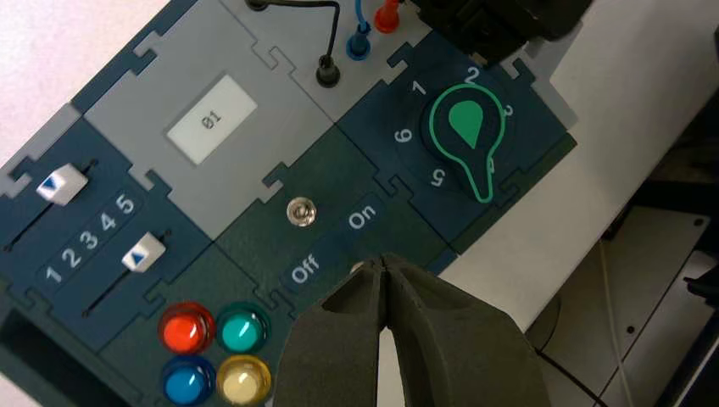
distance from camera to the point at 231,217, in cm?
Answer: 21.6cm
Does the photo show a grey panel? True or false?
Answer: true
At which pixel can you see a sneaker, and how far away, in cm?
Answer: sneaker not visible
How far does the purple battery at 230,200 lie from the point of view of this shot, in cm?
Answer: not in the image
